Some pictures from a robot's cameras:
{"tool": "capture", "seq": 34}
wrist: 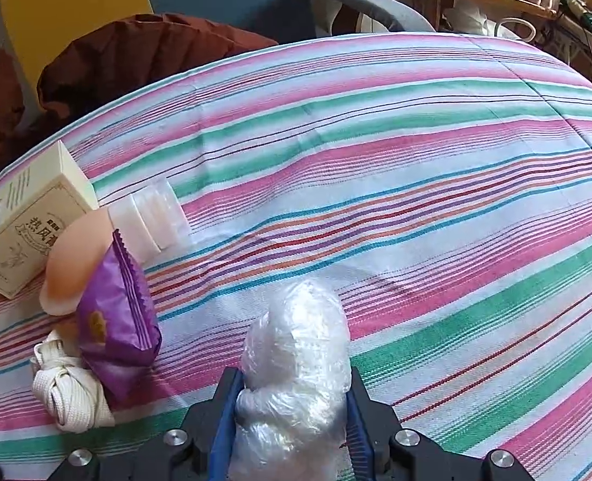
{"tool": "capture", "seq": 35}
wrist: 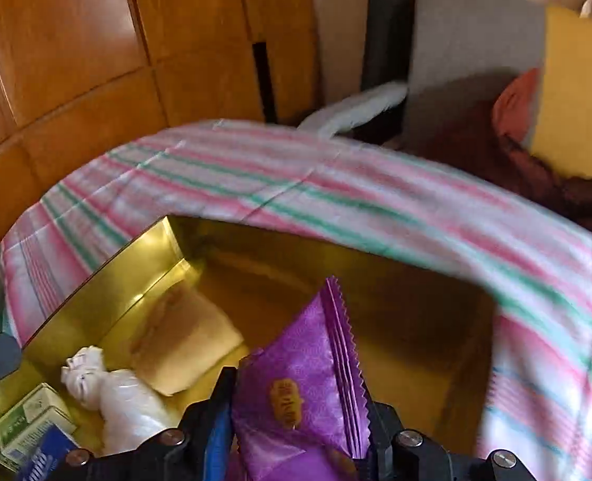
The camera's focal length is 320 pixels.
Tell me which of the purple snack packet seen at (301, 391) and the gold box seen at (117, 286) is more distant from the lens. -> the gold box
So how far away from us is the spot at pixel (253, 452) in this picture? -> 0.081 metres
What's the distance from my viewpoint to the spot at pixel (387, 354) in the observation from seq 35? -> 0.193 metres
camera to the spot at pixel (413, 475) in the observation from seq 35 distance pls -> 0.057 metres
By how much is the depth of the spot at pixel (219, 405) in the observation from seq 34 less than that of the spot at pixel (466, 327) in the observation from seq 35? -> 0.095 metres
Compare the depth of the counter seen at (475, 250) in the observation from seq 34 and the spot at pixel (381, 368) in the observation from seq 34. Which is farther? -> the counter seen at (475, 250) in the observation from seq 34
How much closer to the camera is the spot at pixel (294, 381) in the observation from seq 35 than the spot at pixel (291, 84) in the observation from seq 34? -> 0.166 metres
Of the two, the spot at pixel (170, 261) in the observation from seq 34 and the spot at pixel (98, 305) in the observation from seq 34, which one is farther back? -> the spot at pixel (170, 261) in the observation from seq 34
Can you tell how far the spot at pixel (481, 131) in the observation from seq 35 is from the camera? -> 0.558 metres
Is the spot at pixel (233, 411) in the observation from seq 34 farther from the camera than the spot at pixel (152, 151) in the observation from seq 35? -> no
